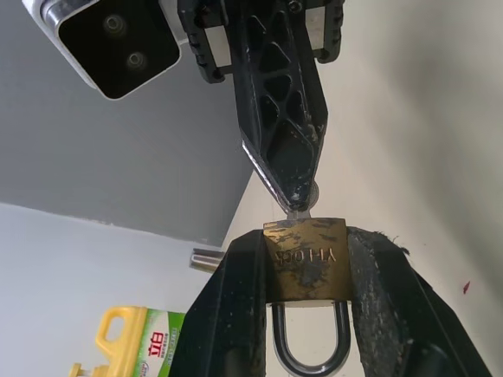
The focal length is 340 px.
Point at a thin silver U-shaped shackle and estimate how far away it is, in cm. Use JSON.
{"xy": [303, 372], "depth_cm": 9.5}
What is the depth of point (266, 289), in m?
0.088
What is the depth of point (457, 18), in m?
0.213
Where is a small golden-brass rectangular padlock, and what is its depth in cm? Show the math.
Location: (308, 247)
Endpoints: (306, 218), (309, 299)
Span in the image = sqrt((309 - 306)**2 + (299 - 218)**2) = 81 px
Physical span ~ 2.2 cm
Distance = focal length * physical span / span in the image = 340 * 2.2 / 81 = 9.2 cm
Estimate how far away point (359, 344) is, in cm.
8.5
